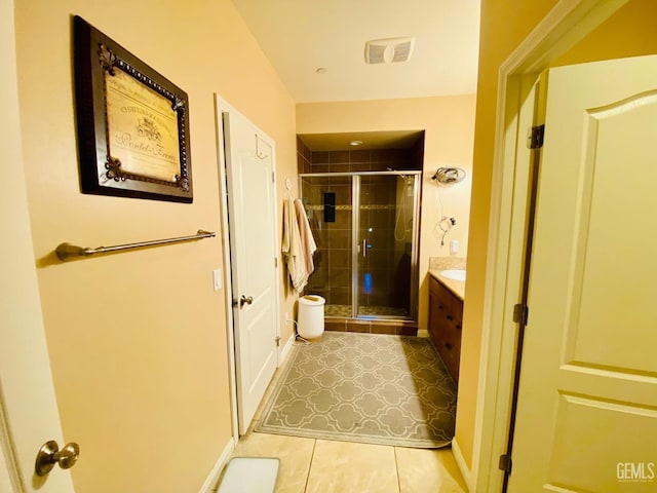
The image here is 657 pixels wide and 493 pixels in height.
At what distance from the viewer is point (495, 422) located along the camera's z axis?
119 centimetres

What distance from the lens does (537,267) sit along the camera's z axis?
3.40 feet

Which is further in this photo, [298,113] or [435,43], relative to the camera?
[298,113]

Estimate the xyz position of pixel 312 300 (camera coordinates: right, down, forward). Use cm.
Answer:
(-19, 65, 303)

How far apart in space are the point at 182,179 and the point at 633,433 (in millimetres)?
2147

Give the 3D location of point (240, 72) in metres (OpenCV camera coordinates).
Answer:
(-0.57, -1.14, 1.64)

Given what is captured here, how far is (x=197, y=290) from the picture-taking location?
4.09 feet

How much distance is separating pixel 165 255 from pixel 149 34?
831 millimetres

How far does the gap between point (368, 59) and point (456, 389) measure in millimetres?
2866

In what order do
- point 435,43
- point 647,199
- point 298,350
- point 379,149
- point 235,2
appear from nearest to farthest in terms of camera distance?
point 647,199, point 235,2, point 435,43, point 298,350, point 379,149

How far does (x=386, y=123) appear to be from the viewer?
287cm

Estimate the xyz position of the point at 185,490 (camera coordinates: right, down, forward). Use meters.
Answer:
(-0.67, 1.14, 1.17)

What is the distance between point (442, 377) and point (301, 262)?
1755mm

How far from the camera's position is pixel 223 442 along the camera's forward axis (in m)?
1.50

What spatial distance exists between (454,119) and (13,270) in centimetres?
339

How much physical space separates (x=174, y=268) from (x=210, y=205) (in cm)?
41

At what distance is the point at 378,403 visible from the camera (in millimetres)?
1972

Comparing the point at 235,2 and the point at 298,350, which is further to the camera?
the point at 298,350

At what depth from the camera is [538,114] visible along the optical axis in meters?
1.03

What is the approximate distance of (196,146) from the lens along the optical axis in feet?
3.97

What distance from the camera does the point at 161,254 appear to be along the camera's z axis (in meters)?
1.01

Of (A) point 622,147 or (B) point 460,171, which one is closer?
(A) point 622,147

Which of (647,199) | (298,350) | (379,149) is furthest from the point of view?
(379,149)
